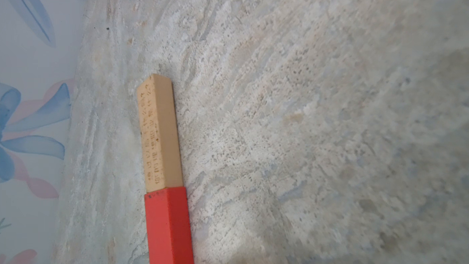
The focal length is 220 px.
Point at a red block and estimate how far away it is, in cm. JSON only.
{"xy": [165, 203], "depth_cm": 14.3}
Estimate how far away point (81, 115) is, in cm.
28.5
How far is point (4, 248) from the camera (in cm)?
36.3
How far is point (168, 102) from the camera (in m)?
0.16
